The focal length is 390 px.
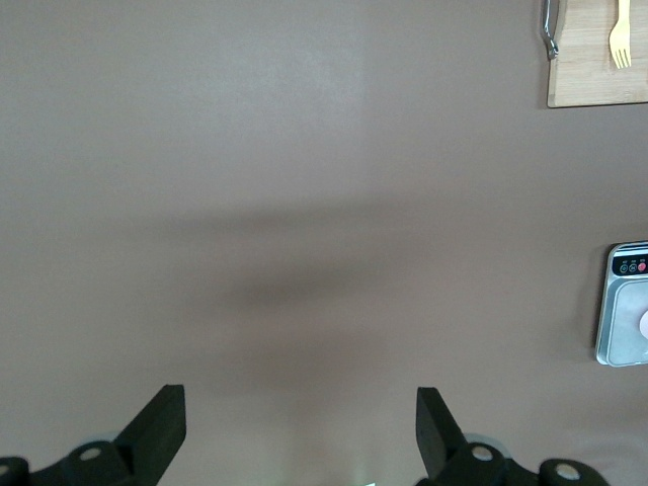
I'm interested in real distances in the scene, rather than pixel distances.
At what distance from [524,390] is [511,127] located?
423mm

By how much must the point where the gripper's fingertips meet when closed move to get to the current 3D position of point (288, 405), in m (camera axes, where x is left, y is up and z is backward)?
(0.050, -0.182, -0.440)

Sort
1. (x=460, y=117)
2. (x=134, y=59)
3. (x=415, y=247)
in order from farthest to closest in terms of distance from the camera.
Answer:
(x=415, y=247), (x=460, y=117), (x=134, y=59)

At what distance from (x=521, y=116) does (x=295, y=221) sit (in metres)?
0.336

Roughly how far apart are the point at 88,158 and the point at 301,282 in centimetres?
31.3

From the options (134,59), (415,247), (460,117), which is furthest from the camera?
(415,247)

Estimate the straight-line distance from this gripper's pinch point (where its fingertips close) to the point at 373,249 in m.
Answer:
0.399

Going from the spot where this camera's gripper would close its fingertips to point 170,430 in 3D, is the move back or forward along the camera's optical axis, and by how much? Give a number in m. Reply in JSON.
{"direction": "back", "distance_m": 0.027}

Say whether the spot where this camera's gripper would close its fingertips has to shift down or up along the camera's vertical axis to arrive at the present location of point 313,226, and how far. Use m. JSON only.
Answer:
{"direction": "up", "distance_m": 0.091}

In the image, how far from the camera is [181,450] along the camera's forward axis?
0.606 m

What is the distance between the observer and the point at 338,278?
21.97 inches

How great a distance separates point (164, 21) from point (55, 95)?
0.157 metres

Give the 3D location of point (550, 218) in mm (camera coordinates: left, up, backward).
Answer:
(-325, 43, -567)

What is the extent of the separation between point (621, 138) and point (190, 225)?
0.607m

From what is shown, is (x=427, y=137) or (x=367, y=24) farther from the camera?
(x=427, y=137)

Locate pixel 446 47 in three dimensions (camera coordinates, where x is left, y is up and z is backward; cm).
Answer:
(-15.0, 25.3, -49.1)

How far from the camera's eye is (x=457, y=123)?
0.517m

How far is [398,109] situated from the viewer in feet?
1.658

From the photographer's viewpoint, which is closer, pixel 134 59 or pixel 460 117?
pixel 134 59

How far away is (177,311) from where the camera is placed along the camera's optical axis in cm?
54.6

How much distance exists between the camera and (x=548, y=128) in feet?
1.745

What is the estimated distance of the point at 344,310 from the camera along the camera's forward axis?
22.51 inches

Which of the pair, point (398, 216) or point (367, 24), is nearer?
point (367, 24)

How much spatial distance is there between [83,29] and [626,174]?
734mm

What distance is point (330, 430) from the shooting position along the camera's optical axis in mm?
625

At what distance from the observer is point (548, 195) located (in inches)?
21.96

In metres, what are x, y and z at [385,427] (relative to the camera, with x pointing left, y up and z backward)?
(-0.094, -0.293, -0.634)
